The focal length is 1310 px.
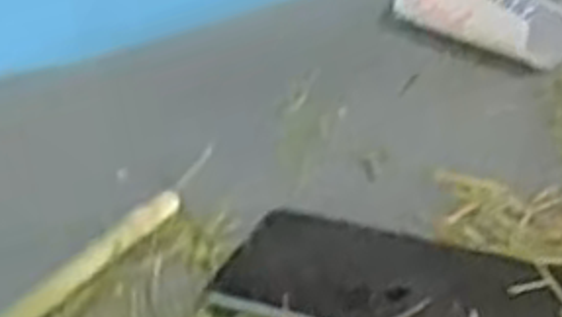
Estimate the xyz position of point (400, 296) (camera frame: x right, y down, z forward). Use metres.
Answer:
(0.053, 0.061, 0.579)

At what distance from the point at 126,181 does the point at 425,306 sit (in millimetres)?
205

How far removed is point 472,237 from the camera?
2.059ft

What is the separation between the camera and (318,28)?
0.835 metres

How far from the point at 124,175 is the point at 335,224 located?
0.136m

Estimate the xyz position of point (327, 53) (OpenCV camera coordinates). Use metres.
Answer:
(0.029, -0.064, 0.798)

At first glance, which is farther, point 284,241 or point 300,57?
point 300,57

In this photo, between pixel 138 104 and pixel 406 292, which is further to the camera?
pixel 138 104

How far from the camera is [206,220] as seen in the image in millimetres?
654

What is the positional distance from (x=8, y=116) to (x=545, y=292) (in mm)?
395

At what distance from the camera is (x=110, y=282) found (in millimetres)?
621

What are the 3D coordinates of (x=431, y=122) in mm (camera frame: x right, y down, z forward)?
(84, -20, 728)

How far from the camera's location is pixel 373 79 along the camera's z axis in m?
0.767

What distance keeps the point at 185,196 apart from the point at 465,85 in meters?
0.191

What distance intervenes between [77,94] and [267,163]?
0.668 feet

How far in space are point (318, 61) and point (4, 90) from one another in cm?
22.2

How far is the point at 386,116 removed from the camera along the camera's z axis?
732 mm

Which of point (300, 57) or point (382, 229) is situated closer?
point (382, 229)

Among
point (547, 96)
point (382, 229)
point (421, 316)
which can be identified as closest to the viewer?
point (421, 316)

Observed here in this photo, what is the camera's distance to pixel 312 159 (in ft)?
2.286

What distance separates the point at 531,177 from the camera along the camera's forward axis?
26.50 inches

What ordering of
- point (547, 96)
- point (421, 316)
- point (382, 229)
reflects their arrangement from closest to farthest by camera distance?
point (421, 316)
point (382, 229)
point (547, 96)

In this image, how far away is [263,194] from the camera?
66.2cm
